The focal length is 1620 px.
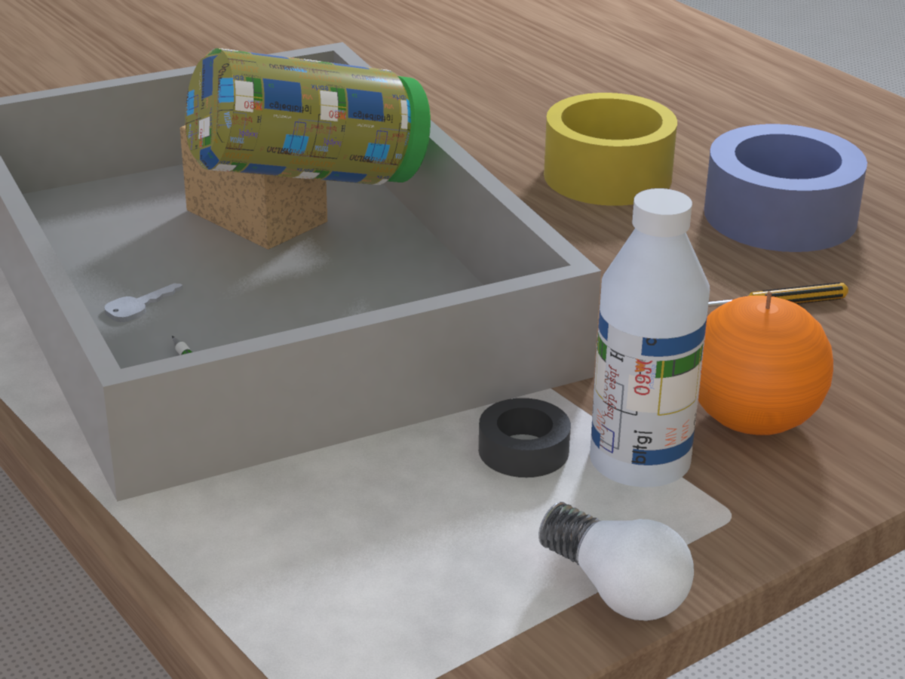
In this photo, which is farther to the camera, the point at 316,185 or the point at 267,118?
the point at 316,185

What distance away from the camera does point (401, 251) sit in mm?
1128

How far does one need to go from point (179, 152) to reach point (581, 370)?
1.341 ft

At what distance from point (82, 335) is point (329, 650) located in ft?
0.767

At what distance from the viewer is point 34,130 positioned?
3.861ft

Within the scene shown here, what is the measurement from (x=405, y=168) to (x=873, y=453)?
1.192 ft

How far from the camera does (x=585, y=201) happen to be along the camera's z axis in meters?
1.202

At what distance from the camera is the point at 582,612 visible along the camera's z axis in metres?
0.816

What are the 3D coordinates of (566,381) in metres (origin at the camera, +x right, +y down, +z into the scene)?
(0.070, 0.026, 0.992)

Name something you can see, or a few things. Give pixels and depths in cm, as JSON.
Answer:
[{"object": "bottle", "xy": [650, 348], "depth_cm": 85.8}]

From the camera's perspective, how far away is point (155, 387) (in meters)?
0.863

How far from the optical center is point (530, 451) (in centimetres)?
90.2

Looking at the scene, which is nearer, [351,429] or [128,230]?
[351,429]

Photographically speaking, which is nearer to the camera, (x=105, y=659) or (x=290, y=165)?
(x=290, y=165)

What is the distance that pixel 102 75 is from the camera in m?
1.398

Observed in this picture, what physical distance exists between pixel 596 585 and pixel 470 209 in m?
0.352

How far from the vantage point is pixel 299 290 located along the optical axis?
1.081 metres

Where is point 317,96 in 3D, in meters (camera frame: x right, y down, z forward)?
(-0.086, -0.156, 1.042)
